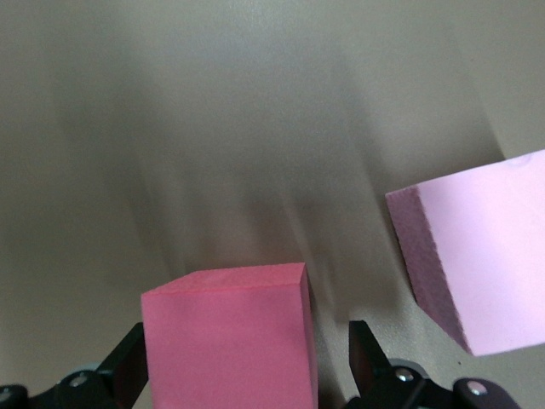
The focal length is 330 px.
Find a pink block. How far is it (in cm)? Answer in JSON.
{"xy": [470, 226], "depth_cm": 10.3}
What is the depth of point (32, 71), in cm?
19.5
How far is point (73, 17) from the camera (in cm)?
19.2
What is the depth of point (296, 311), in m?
0.111
